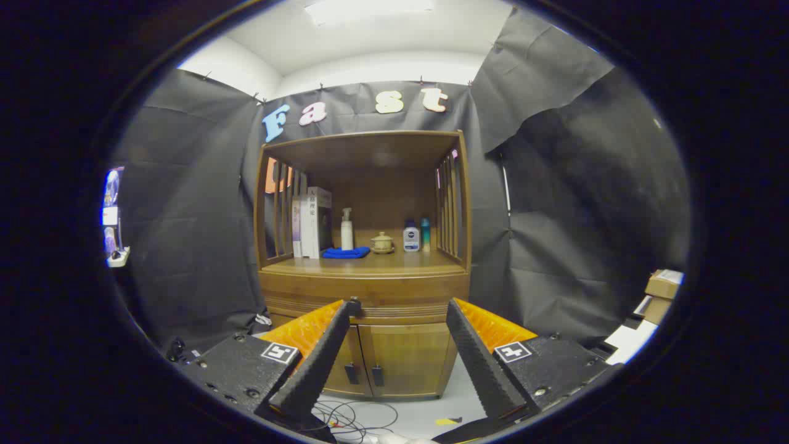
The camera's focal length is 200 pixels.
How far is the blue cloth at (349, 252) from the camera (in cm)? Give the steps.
Real span: about 15.5 cm
Edges: (323, 252), (368, 252)
Apparent span = 368 - 323 = 45 px
Distance = focal length * real span / apparent span = 200 * 15.5 / 45 = 68.9 cm
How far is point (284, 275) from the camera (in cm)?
42.2
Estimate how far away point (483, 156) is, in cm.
102.9
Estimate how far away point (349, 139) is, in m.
0.454
